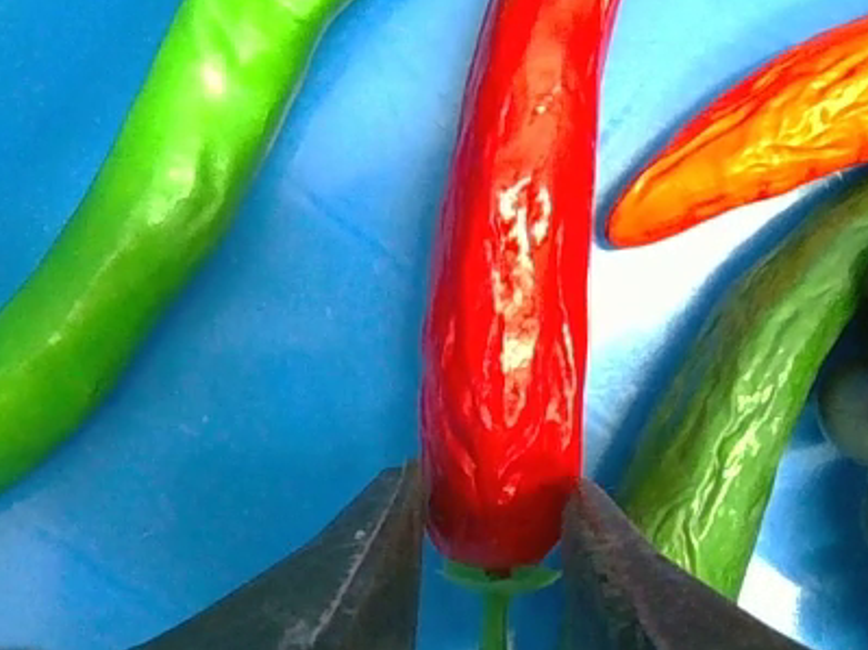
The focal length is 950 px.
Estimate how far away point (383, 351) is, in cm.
16.6
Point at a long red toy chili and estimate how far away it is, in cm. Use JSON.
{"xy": [507, 301], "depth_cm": 13.6}
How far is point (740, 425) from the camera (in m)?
0.146
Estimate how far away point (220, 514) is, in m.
0.166
